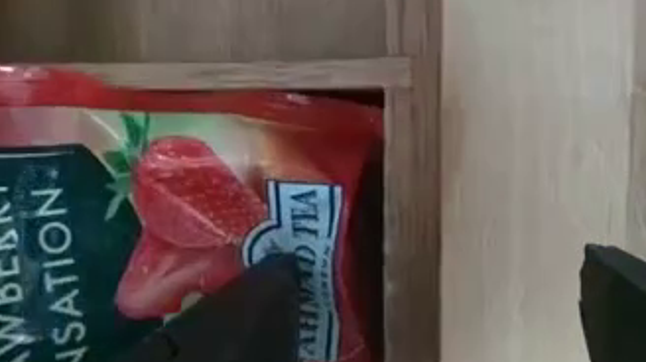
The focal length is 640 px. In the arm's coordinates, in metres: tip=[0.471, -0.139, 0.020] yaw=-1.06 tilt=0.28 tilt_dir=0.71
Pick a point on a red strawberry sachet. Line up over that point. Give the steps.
Red strawberry sachet: at (87, 197)
Where the gripper would land: (431, 236)
Gap right in the image ≈ -0.049 m
Gap up in the image ≈ 0.014 m
Image right, in the arm's axes = (cos(yaw), sin(yaw)) = (cos(-1.06), sin(-1.06)) = (0.489, -0.872)
Image up, in the arm's axes = (-sin(yaw), cos(yaw)) = (0.872, 0.489)
Move = gap right · image right + gap up · image up = -0.049 · (0.489, -0.872) + 0.014 · (0.872, 0.489) = (-0.012, 0.050) m
Target = tip + move = (0.471, -0.139) + (-0.012, 0.050) = (0.459, -0.089) m
Length of the move = √((-0.012)² + 0.050²) = 0.051 m
Lined up already (within 0.02 m)? 0.051 ≥ 0.02, so no
